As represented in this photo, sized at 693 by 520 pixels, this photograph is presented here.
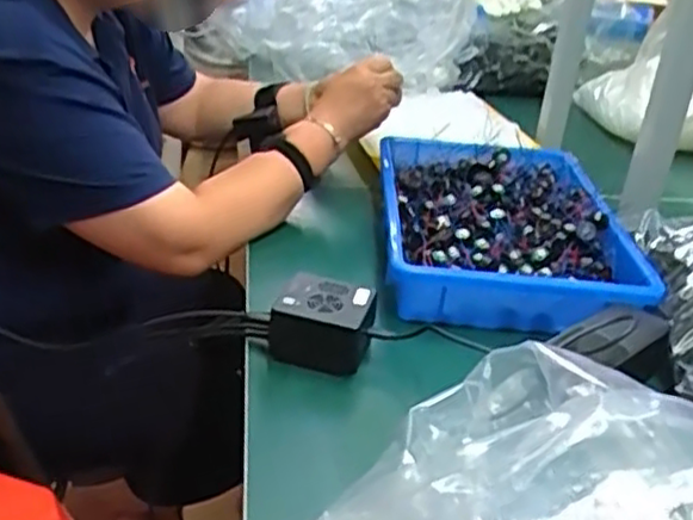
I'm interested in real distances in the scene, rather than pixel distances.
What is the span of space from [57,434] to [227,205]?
423 mm

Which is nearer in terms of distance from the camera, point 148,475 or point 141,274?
point 141,274

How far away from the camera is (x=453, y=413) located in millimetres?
557

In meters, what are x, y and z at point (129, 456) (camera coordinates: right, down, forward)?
(-0.305, 0.276, 1.096)

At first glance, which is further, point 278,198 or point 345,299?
point 278,198

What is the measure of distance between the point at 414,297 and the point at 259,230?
0.834ft

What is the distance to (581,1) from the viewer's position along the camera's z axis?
113.1 cm

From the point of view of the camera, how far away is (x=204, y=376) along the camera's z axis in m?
0.995

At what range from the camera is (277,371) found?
67.1cm

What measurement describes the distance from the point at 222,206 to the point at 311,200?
0.150m

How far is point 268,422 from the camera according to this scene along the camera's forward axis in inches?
26.22

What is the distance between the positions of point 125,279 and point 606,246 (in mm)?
550

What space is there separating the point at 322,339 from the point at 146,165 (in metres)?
0.324

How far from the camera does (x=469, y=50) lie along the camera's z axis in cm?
156.2

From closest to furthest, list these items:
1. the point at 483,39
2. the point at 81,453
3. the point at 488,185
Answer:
the point at 488,185, the point at 81,453, the point at 483,39

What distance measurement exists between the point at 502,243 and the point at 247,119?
54.6cm

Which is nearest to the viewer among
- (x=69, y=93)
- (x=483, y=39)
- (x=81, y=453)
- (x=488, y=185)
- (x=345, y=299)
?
(x=345, y=299)

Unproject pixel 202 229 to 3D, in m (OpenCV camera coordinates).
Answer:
(-0.161, -0.034, 0.874)

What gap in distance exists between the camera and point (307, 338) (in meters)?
0.679

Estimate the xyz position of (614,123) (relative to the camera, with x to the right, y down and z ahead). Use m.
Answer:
(0.453, -0.231, 1.364)

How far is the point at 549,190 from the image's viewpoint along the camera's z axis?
922 millimetres

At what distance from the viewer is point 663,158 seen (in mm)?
893

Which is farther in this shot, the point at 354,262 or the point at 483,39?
the point at 483,39
